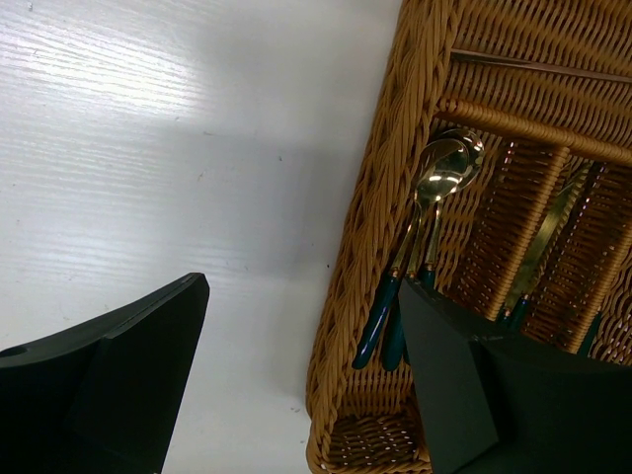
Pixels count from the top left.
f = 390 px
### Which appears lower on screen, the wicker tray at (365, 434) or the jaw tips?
The wicker tray at (365, 434).

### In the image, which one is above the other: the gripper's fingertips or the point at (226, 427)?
The gripper's fingertips.

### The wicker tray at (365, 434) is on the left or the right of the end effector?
Right.

